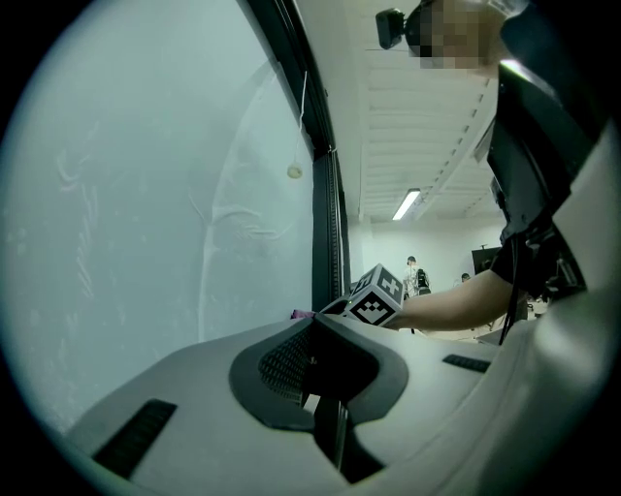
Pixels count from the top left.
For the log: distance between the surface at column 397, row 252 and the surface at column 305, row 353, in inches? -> 148.0
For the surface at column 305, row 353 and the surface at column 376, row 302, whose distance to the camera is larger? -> surface at column 376, row 302
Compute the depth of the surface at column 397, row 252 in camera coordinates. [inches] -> 127.4
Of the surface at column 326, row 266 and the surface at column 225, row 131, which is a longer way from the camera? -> surface at column 326, row 266
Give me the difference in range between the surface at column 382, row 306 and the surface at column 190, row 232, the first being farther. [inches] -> 3.5
